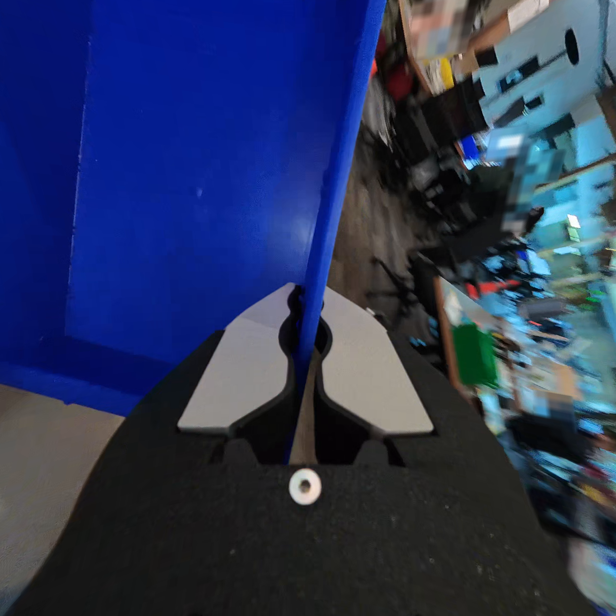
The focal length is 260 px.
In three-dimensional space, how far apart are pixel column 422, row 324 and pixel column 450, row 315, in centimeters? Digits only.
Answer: 160.3
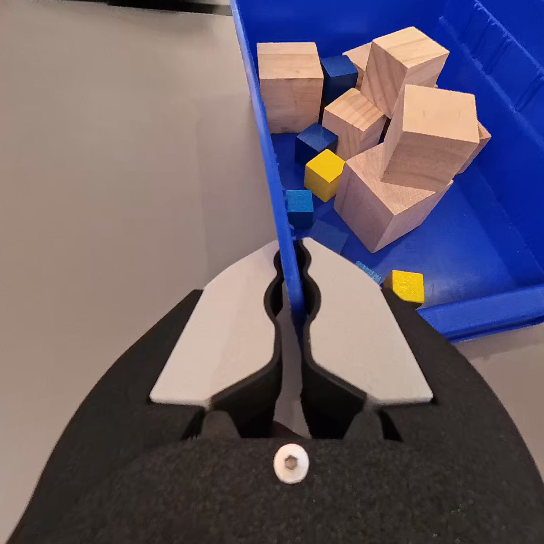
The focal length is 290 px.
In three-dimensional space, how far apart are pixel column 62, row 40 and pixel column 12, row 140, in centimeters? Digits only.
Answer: 15.8
